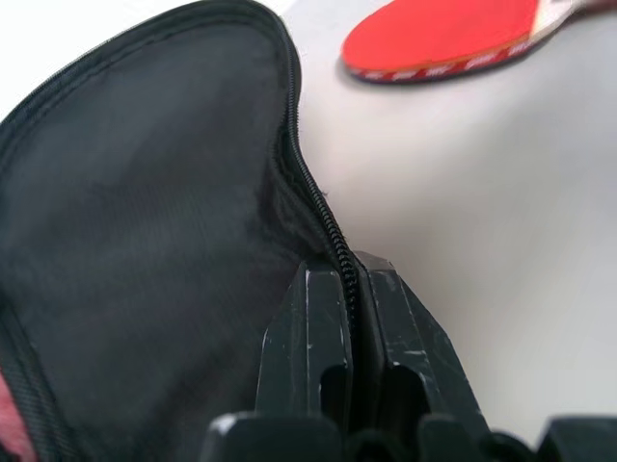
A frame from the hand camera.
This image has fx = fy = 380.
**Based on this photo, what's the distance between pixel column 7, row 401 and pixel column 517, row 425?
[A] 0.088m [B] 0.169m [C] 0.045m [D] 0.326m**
[B]

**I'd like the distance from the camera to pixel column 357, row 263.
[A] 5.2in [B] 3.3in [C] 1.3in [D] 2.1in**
[B]

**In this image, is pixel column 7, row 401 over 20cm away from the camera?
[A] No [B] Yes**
[A]

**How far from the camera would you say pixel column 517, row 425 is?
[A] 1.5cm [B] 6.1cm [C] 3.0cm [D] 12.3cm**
[D]

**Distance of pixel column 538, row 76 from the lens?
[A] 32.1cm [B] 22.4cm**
[B]

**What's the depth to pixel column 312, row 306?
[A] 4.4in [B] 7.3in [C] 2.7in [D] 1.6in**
[C]

